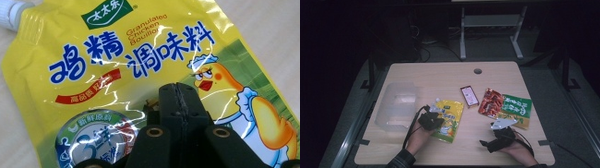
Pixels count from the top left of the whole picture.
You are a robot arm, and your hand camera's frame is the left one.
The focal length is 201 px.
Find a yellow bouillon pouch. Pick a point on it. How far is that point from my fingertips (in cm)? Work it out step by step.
Where the fingertips would meet: pixel (174, 101), depth ~ 11.4 cm
Yellow bouillon pouch: pixel (147, 77), depth ~ 11.3 cm
Forward = object depth - fingertip depth = 11.3 - 11.4 = -0.1 cm
Right of the fingertips ~ -1.6 cm
Down from the fingertips ~ -1.3 cm
Total distance = sqrt(forward**2 + right**2 + down**2) = sqrt((-0.1)**2 + (-1.6)**2 + (-1.3)**2) = 2.1 cm
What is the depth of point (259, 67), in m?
0.136
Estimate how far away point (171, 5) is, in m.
0.138
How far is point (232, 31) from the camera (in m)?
0.135
